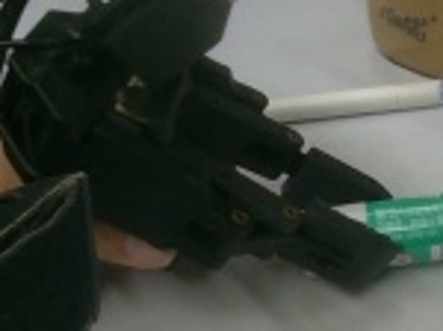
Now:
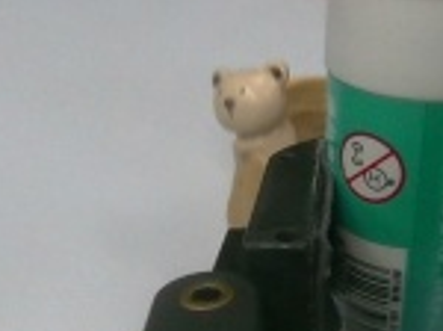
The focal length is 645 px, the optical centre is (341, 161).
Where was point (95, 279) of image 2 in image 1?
[272, 76]
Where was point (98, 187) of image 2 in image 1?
[270, 28]
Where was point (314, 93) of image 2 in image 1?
out of view
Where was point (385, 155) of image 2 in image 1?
out of view
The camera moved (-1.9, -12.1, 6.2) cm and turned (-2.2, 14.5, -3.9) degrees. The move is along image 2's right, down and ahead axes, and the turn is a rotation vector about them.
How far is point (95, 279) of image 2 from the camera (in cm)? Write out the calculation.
Match in image 1: (272, 76)
Lens distortion: small
Corrected for the turn = (272, 76) rotated by (2.2, -14.5, 3.9) degrees = (105, 34)
Parallax in y = 34 - 279 = -245 px
Pixels from centre = 34 - 161 = -127 px
Depth = (focal length · move down - pixels from centre · move ahead) / parallax = (645 · (-12.1) - (-127) · 6.2) / (-245) = (-7804.5 - (-787.4)) / (-245) = -7017.1 / (-245) = 28.6 cm
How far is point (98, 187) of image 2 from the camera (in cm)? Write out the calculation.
Match in image 1: (270, 28)
Lens distortion: small
Corrected for the turn = (270, 28) rotated by (2.2, -14.5, 3.9) degrees = (106, -18)
Parallax in y = -18 - 187 = -205 px
Pixels from centre = -18 - 161 = -179 px
Depth = (focal length · move down - pixels from centre · move ahead) / parallax = (645 · (-12.1) - (-179) · 6.2) / (-205) = (-7804.5 - (-1109.8)) / (-205) = -6694.7 / (-205) = 32.7 cm
